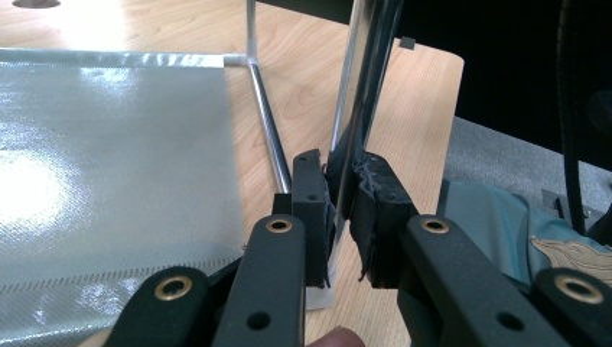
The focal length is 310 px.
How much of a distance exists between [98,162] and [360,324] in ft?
0.59

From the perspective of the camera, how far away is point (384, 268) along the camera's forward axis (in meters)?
0.08

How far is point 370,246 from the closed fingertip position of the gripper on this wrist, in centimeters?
3.4

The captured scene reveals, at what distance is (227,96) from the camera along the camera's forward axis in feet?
0.91

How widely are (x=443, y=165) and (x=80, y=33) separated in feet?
1.29

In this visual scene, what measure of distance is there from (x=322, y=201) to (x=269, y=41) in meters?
0.36

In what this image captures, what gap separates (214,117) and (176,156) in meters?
0.05

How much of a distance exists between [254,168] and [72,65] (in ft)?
0.71

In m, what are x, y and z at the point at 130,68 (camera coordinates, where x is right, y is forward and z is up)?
(-0.165, 0.293, 0.099)

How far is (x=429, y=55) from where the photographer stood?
1.389 feet

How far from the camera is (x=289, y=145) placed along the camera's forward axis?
23.3cm

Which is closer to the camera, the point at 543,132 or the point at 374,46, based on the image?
the point at 374,46

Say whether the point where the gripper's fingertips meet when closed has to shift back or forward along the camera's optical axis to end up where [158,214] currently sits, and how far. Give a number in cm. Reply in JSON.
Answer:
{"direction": "forward", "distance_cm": 5.8}

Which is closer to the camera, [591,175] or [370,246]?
[370,246]

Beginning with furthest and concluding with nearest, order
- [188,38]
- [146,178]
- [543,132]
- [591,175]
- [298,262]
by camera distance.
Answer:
[591,175], [543,132], [188,38], [146,178], [298,262]

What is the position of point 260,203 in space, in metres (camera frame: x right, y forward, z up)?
(-0.027, 0.187, -0.017)

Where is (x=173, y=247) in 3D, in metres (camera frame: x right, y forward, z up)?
(-0.066, 0.157, -0.037)

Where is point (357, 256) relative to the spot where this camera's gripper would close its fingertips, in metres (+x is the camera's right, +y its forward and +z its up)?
(0.018, 0.053, -0.037)

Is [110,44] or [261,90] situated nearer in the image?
[261,90]

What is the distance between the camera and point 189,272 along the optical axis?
2.47 inches

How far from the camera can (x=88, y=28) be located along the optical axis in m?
0.35

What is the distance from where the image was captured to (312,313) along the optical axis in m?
0.14

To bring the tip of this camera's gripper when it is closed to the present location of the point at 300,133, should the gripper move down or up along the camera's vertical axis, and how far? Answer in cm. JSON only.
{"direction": "up", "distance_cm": 3.9}

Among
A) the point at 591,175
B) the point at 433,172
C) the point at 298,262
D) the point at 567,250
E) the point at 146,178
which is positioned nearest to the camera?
the point at 298,262

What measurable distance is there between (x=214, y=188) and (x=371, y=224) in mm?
132

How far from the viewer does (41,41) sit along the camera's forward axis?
314 millimetres

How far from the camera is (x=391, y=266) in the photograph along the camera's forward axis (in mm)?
82
